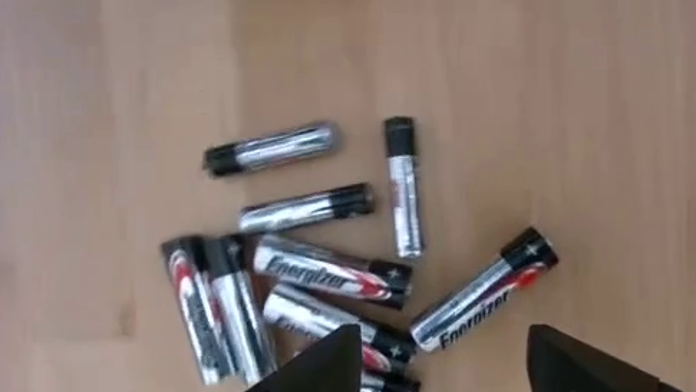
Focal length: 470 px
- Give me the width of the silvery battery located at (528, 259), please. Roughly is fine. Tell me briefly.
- Roughly 11 millimetres.
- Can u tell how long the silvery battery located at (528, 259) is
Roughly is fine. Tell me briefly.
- Roughly 48 millimetres.
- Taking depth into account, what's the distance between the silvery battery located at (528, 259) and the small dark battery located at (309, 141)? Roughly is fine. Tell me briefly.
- Around 75 millimetres, point to point.
